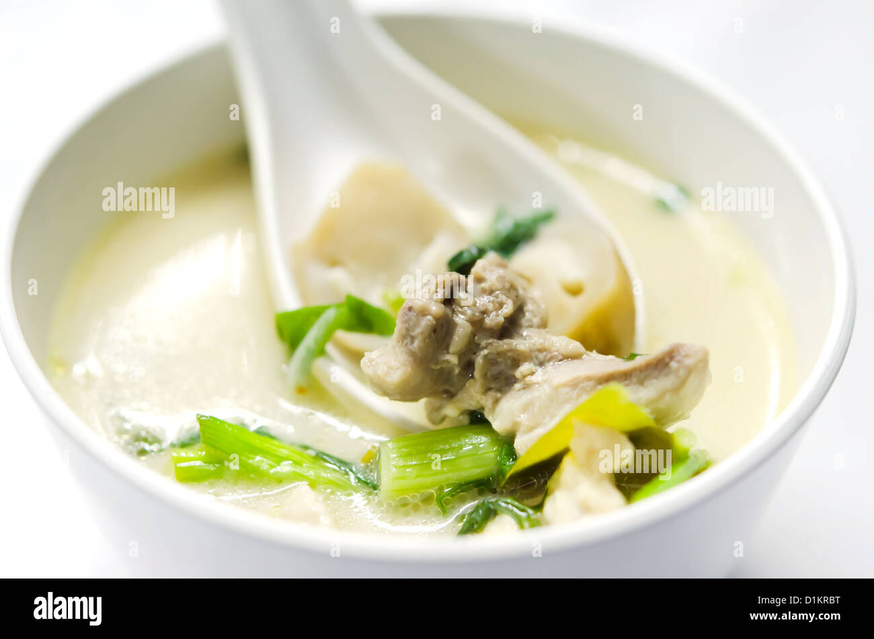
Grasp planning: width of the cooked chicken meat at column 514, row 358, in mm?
about 23 mm
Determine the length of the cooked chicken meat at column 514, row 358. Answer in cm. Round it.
about 5 cm
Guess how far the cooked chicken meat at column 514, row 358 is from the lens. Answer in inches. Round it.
about 7 in
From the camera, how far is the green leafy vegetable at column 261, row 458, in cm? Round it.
about 19 cm
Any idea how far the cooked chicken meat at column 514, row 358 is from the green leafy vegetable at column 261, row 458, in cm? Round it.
about 4 cm
